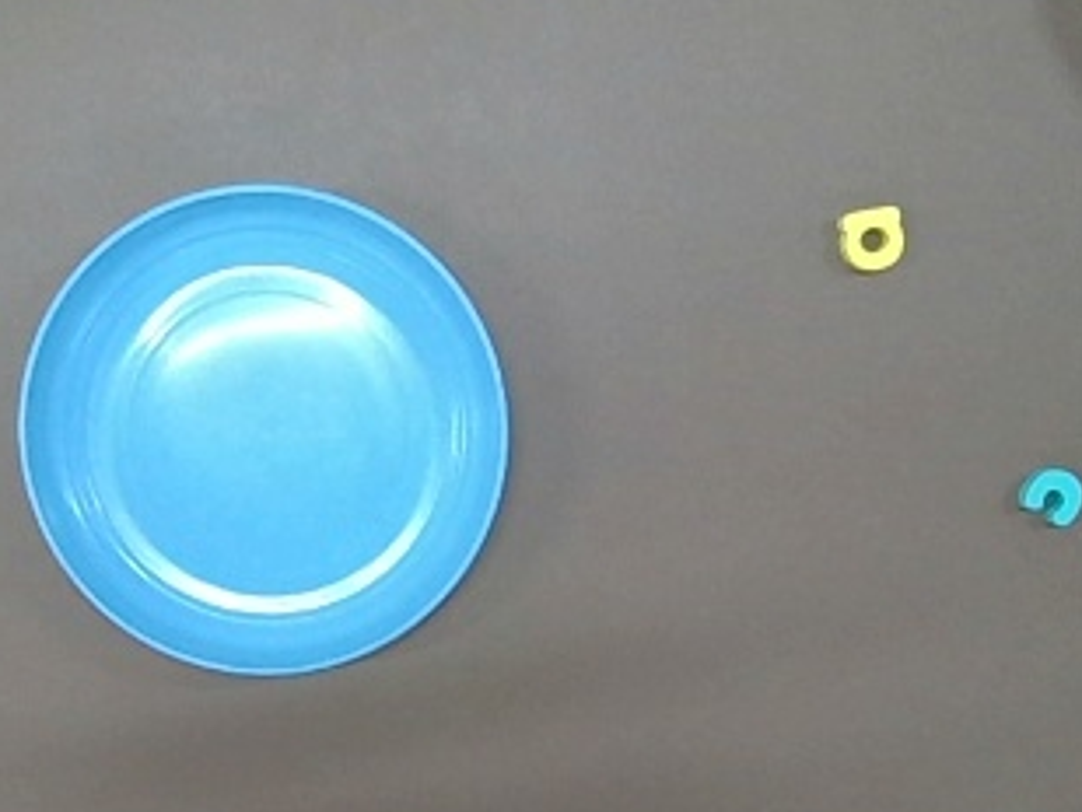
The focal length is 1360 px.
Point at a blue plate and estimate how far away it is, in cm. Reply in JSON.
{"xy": [260, 421], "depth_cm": 56.3}
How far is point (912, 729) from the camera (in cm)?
59.9
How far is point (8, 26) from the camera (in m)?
0.54
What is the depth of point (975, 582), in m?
0.59
